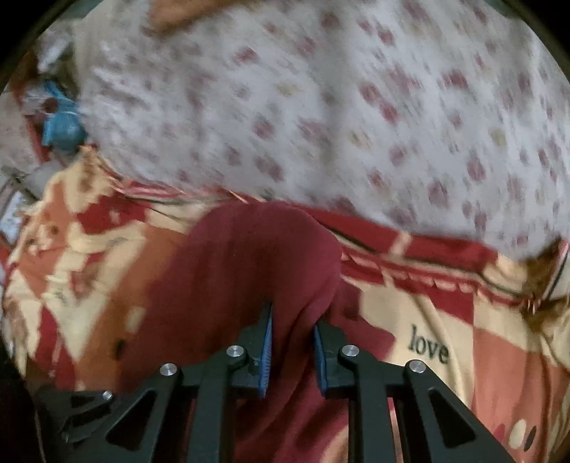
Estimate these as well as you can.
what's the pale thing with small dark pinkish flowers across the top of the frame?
It's a piece of floral fabric, probably a bed sheet.

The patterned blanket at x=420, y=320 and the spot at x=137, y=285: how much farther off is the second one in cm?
About 7.0 cm.

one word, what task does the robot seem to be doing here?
Folding

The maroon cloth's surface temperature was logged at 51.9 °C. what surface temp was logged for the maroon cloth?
The maroon cloth was logged at 51.9 °C.

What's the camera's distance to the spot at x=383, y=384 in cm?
About 5.7 cm.

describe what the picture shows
Black gripper fingers are at a bunched-up maroon cloth lying on a red, orange and cream patterned fabric, with a pale floral sheet behind it.

